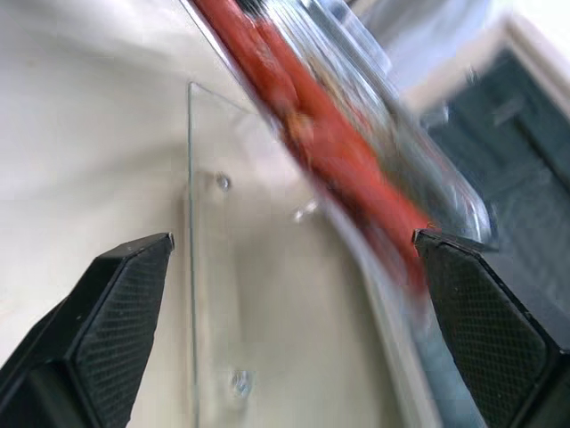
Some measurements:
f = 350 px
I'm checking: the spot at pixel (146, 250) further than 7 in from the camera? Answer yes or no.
No
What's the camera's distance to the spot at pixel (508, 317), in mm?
Roughly 63 mm
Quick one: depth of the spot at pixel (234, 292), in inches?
Roughly 8.9 in
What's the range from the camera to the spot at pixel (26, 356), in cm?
Roughly 5.6 cm
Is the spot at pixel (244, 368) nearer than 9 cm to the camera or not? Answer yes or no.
No
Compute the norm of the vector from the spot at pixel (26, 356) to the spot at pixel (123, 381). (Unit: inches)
Roughly 0.8 in
